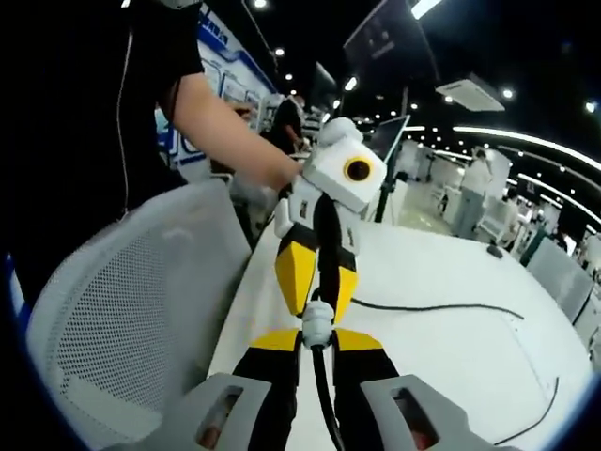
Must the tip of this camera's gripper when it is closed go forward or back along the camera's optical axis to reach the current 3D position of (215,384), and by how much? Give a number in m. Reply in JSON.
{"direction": "back", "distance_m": 0.079}

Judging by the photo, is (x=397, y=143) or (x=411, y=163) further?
(x=411, y=163)

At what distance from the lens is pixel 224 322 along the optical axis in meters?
0.234

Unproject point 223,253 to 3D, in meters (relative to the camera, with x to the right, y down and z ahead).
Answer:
(-0.140, 0.033, 0.309)

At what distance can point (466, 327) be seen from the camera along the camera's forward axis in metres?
0.261

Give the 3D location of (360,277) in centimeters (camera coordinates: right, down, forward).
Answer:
(10.5, 8.9, 38.1)

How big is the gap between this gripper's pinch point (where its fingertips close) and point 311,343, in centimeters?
2.3

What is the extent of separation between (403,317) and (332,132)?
0.988 ft

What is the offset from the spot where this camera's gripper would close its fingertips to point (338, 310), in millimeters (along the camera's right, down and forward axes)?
(19, -5, 11)

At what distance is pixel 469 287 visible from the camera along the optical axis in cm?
38.1

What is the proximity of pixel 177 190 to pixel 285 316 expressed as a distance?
0.242 meters

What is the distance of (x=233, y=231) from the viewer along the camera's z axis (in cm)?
35.3

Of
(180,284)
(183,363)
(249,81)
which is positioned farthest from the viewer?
(249,81)

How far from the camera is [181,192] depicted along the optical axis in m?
0.243

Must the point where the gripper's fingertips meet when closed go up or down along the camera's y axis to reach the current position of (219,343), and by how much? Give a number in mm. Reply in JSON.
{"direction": "down", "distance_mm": 76}

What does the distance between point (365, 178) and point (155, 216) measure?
0.799ft

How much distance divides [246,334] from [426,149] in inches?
249.61

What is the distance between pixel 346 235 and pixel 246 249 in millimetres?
256

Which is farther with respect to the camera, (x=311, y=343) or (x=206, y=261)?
(x=206, y=261)

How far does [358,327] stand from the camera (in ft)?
0.873

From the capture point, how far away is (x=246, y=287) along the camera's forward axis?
305 millimetres

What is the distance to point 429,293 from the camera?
35.3cm

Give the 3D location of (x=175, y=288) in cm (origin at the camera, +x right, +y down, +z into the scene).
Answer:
(-15.8, 6.7, 19.3)

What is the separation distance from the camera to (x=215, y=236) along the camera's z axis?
0.297 meters

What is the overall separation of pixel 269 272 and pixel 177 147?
1811 millimetres

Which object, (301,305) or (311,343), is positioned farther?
(301,305)

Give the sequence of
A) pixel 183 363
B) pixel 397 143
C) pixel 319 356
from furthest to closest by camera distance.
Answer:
pixel 397 143, pixel 183 363, pixel 319 356
